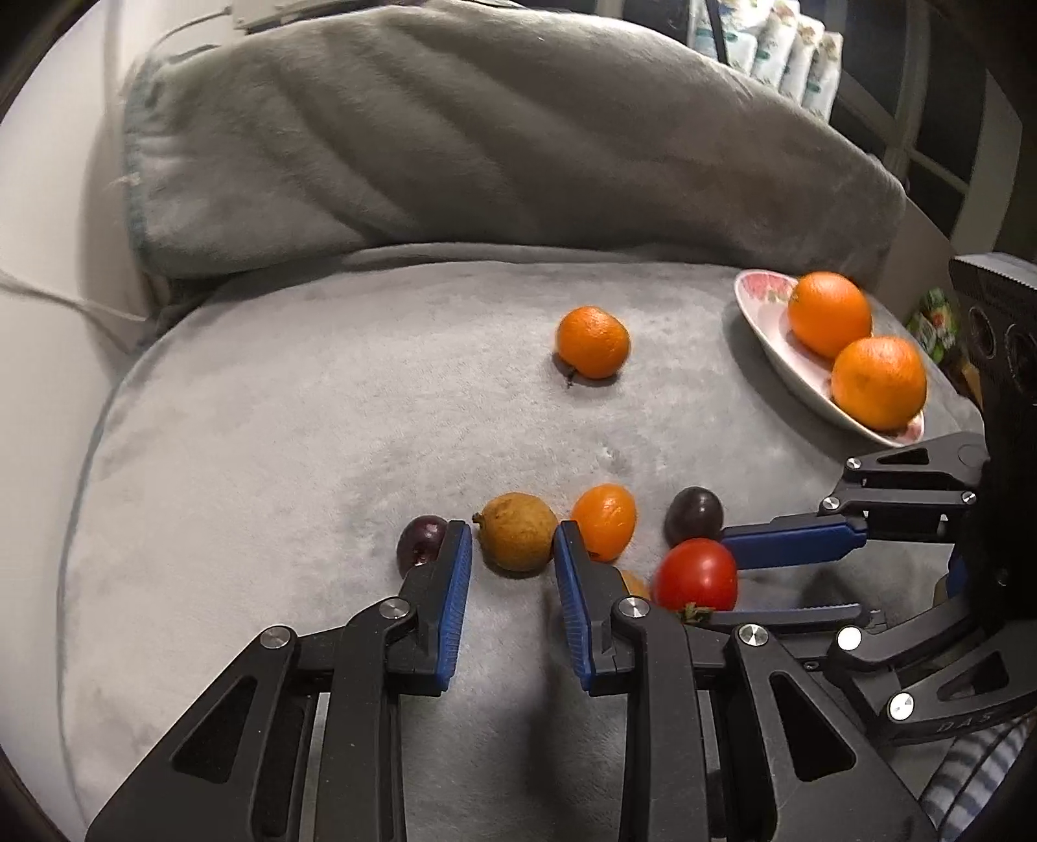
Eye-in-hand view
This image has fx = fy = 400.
Query: Which half, bottom or top, does the flowered white plate at pixel 761,293 occupy after the frame is given a three-quarter turn anticlockwise?
Result: bottom
Query: Suppose the right side of the image were blacked out. Would the part of the grey cushion at pixel 271,445 be hidden?
Result: no
